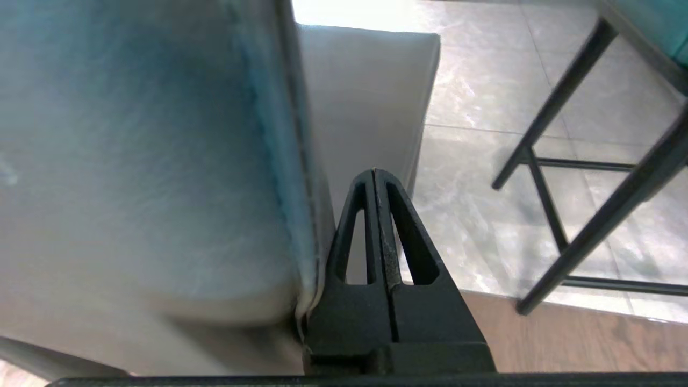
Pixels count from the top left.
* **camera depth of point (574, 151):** 114.0 centimeters
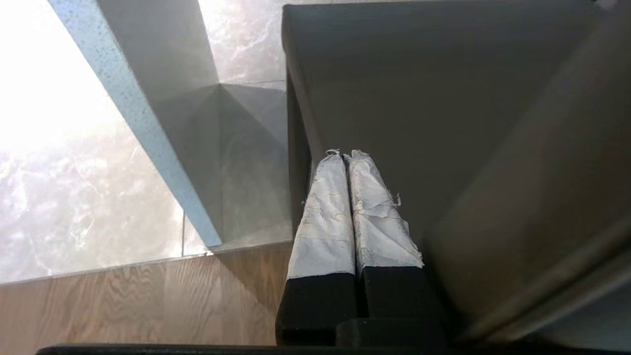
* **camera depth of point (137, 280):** 76.7 centimeters
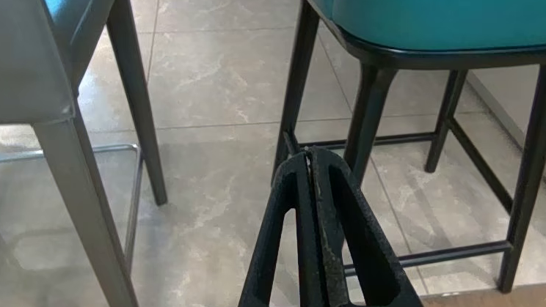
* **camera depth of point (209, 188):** 117.0 centimeters
